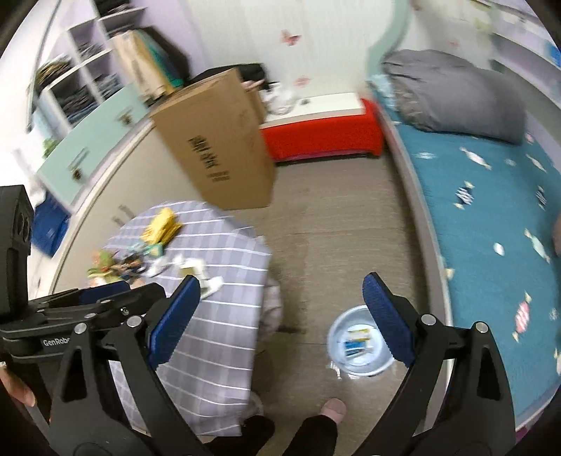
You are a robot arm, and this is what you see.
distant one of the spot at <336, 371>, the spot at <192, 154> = The spot at <192, 154>
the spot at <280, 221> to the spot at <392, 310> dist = 122.2 centimetres
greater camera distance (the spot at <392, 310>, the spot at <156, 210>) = The spot at <156, 210>
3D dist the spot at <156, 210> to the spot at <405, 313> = 60.3 centimetres
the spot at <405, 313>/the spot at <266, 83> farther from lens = The spot at <266, 83>
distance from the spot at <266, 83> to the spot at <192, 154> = 69.5 centimetres
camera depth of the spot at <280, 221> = 129.4 centimetres
